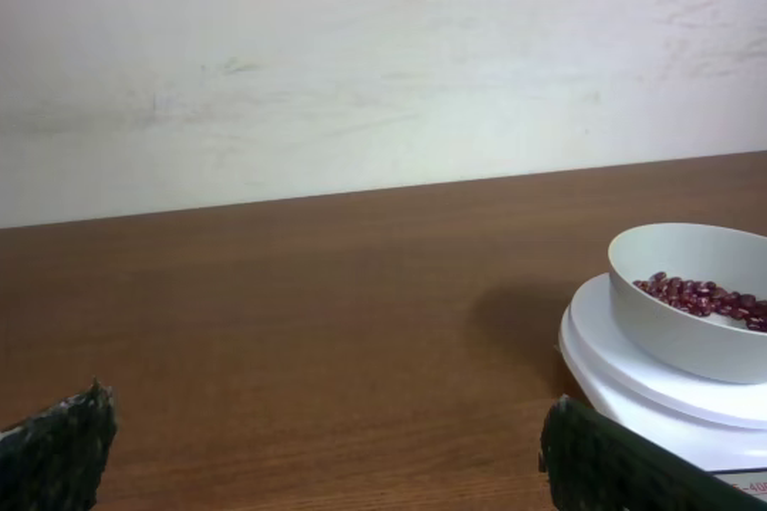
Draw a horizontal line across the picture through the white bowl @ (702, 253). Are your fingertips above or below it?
below
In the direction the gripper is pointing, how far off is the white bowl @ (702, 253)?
21.6 cm
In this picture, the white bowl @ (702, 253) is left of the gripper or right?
right
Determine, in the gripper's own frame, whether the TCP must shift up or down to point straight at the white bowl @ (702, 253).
down
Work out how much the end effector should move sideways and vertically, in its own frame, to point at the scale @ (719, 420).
20.9 cm to the right; 11.7 cm down
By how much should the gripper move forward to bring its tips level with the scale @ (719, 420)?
11.3 cm
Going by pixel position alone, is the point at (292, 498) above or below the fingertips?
below
